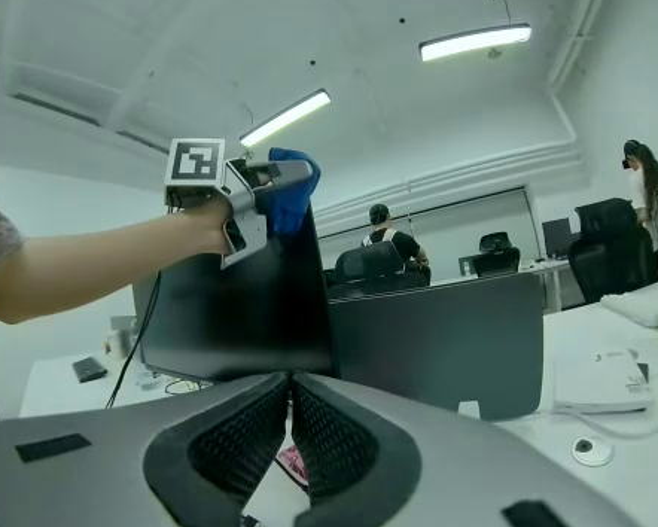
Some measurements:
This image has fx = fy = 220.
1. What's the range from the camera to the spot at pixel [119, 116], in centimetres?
163.2 cm
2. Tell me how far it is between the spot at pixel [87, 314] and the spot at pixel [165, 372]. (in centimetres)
199.7 cm
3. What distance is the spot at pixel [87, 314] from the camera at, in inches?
53.5 in
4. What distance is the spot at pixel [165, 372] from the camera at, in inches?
19.1 in
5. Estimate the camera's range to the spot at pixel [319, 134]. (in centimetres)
321.7 cm
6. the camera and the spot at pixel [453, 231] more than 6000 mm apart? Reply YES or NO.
NO
